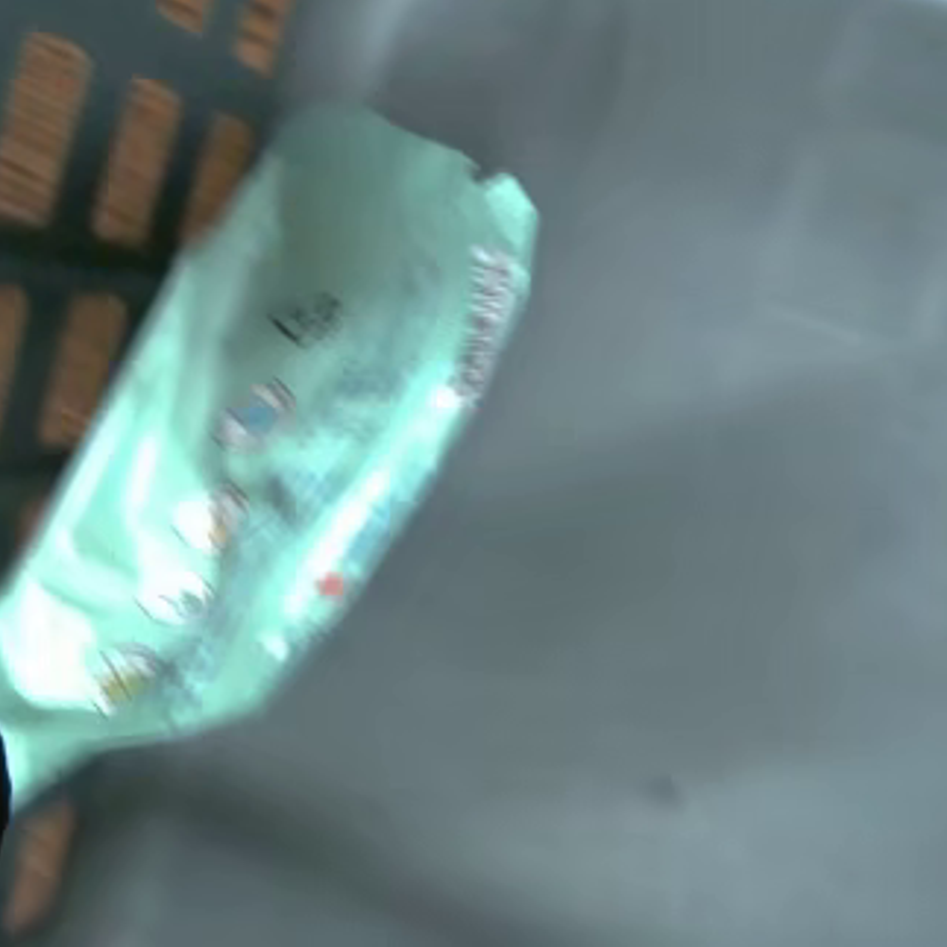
How long is the green packet?
approximately 13.5 centimeters
What depth would a depth sensor at the camera report for the green packet?
approximately 16.5 centimeters
